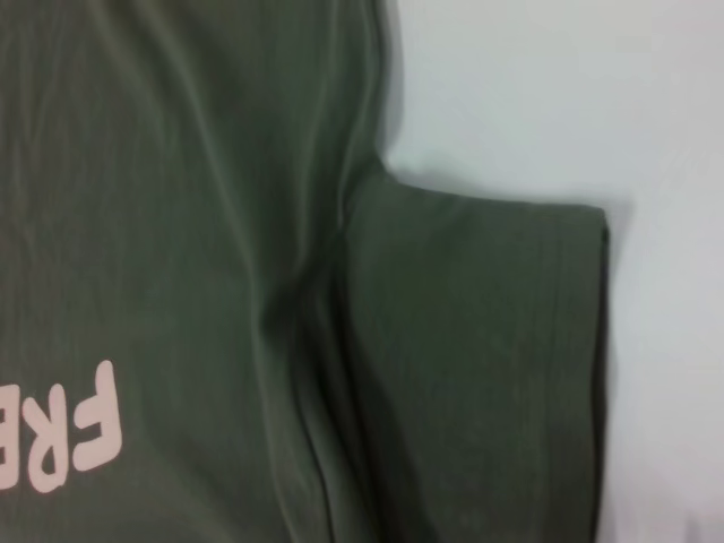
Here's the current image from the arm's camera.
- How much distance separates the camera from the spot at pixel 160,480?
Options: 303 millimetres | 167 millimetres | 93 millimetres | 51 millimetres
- 303 millimetres
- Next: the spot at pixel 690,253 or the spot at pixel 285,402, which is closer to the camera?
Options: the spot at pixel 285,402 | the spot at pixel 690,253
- the spot at pixel 690,253
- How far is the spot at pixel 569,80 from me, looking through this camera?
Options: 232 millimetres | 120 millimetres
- 232 millimetres
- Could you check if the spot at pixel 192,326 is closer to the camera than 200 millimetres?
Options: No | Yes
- No
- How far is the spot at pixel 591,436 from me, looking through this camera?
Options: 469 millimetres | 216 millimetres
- 216 millimetres
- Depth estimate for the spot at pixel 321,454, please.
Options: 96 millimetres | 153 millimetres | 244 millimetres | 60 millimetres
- 244 millimetres
